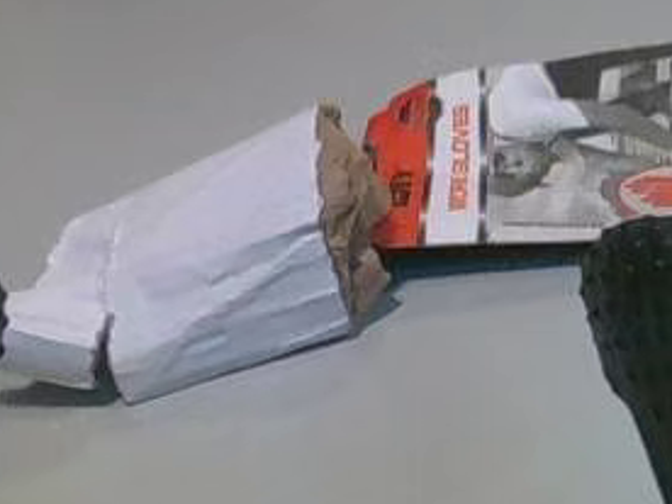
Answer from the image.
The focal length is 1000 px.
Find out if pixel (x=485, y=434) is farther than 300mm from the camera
no
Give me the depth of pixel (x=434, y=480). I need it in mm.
181mm
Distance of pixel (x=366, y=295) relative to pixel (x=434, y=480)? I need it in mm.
47mm
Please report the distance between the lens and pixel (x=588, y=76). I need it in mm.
248mm
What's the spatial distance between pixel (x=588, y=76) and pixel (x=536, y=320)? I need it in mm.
73mm
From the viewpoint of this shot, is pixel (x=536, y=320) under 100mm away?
no
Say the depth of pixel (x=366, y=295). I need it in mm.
213mm
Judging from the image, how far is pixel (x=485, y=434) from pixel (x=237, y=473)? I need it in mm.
48mm
